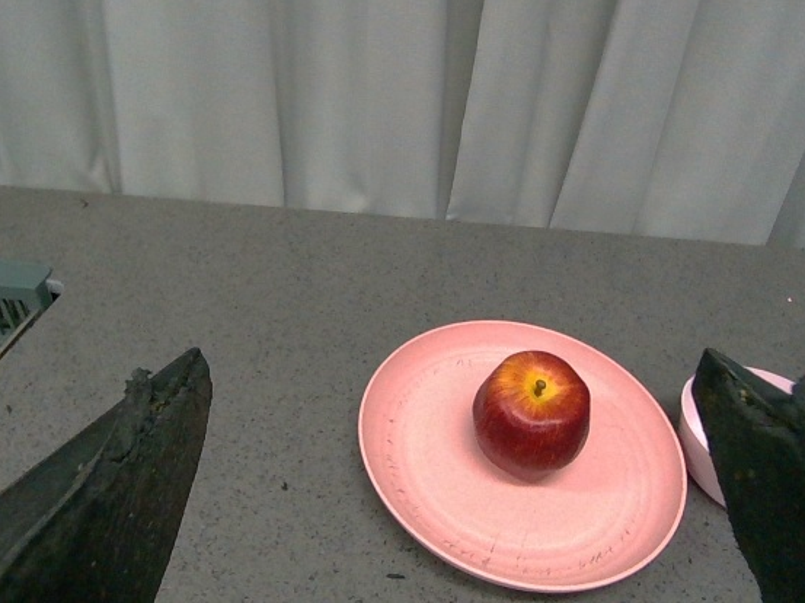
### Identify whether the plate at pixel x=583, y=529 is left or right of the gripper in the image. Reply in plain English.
It's right for the plate at pixel x=583, y=529.

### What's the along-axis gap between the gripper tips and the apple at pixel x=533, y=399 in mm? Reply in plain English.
Estimated 203 millimetres.

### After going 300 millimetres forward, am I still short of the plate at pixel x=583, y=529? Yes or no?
no

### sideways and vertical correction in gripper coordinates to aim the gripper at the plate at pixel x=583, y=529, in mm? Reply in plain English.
Move the gripper 115 millimetres right and 274 millimetres down.

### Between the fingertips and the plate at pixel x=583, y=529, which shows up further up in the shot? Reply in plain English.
In the shot, the fingertips appear further up.

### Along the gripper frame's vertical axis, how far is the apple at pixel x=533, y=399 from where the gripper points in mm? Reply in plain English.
Approximately 199 millimetres down.

